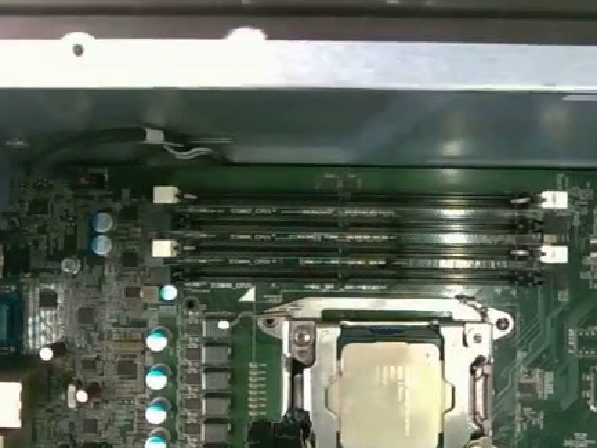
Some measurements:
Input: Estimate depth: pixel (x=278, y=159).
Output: 22.2 cm.
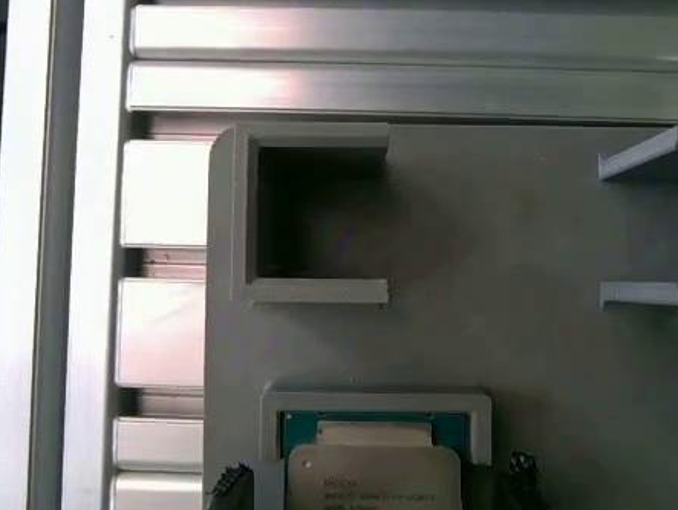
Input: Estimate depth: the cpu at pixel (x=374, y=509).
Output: 14.8 cm.
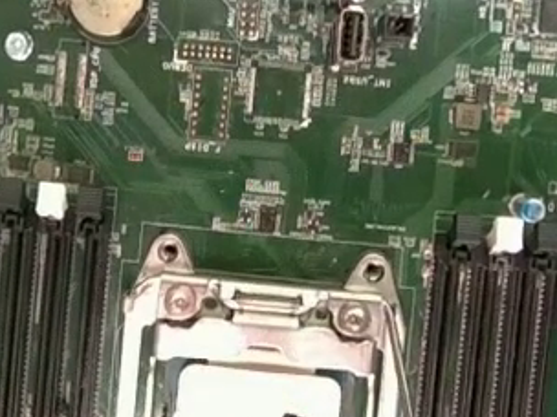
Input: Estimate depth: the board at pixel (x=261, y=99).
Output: 19.9 cm.
